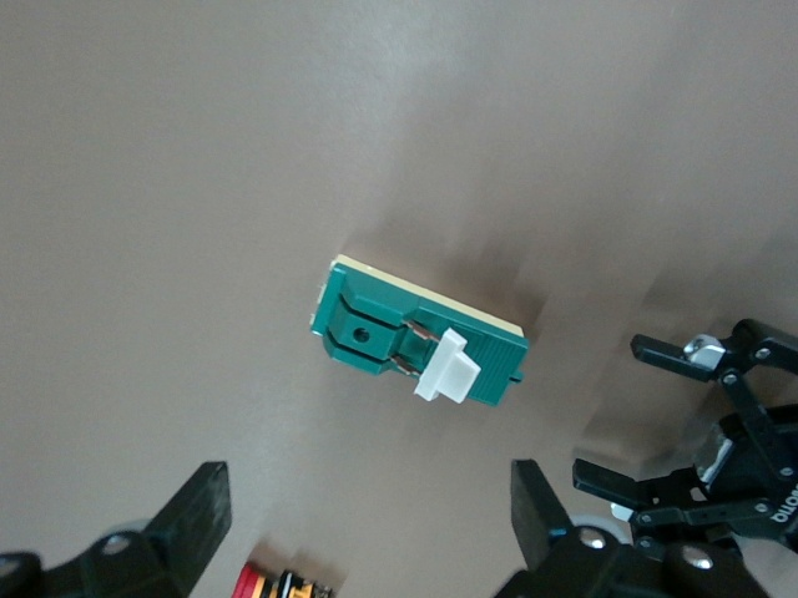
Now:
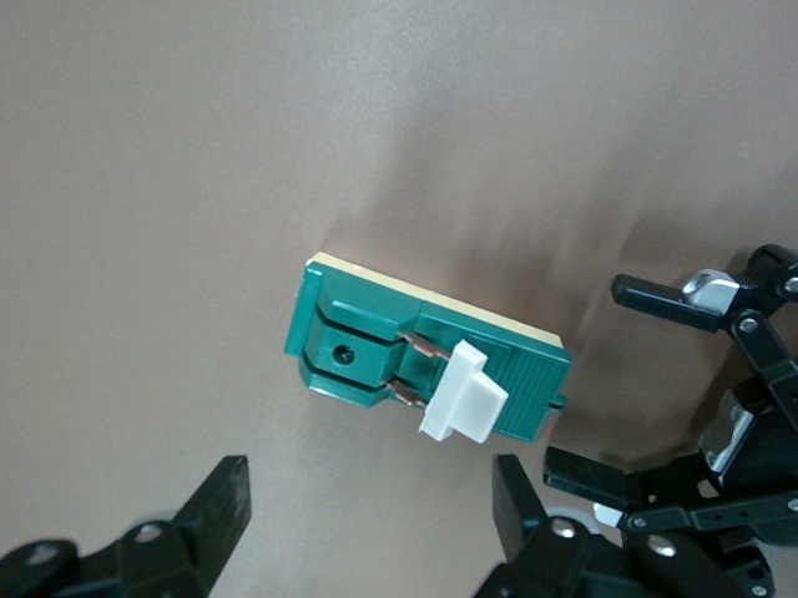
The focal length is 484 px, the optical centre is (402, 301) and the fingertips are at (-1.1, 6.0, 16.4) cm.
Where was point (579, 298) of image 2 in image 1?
[538, 298]
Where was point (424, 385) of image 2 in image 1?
[418, 360]
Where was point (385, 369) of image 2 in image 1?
[391, 347]
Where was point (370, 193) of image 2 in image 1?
[383, 212]
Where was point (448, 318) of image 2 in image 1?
[439, 311]
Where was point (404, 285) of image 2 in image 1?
[407, 284]
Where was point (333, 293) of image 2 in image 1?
[355, 288]
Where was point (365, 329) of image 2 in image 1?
[379, 317]
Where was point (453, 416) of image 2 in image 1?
[440, 383]
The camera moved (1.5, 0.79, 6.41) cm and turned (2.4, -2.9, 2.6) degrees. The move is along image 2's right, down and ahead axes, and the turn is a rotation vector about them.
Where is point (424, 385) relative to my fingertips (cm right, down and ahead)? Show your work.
Match in image 1: (418, 360)
Lens distortion: small
With the camera's turn undone = (418, 360) rotated by (-2.4, 2.9, -2.6) degrees = (446, 380)
Disparity in x = 446 - 424 = 22 px
Pixels from centre = 446 - 402 = 44 px
Depth = (focal length * move right - pixels from centre * move ahead) / disparity = (484 * 1.5 - 44 * 6.41) / 22 = (726 - 282.04) / 22 = 443.96 / 22 = 20.2 cm
Right of the camera = (x - centre x) * depth / focal length = (424 - 402) * 20.2 / 484 = 0.9 cm
Down from the camera = (y - centre y) * depth / focal length = (385 - 301) * 20.2 / 484 = 3.5 cm
Offset = (right, down, depth) - fingertips = (0.9, 3.5, 20.2) - (-1.1, 6.0, 16.4) = (2.0, -2.5, 3.8) cm
If I closed now, would that point be between the fingertips? no
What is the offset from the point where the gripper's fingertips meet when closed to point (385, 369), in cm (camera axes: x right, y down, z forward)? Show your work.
Match in image 1: (391, 347)
Lens distortion: small
With the camera's turn undone = (391, 347) rotated by (-2.4, 2.9, -2.6) degrees = (418, 367)
Disparity in x = 418 - 385 = 33 px
Pixels from centre = 418 - 402 = 16 px
Depth = (focal length * move right - pixels from centre * move ahead) / disparity = (484 * 1.5 - 16 * 6.41) / 33 = (726 - 102.56) / 33 = 623.44 / 33 = 18.9 cm
Right of the camera = (x - centre x) * depth / focal length = (385 - 402) * 18.9 / 484 = -0.7 cm
Down from the camera = (y - centre y) * depth / focal length = (369 - 301) * 18.9 / 484 = 2.7 cm
Offset = (right, down, depth) - fingertips = (-0.7, 2.7, 18.9) - (-1.1, 6.0, 16.4) = (0.4, -3.3, 2.5) cm
If I closed now, would that point be between the fingertips? no
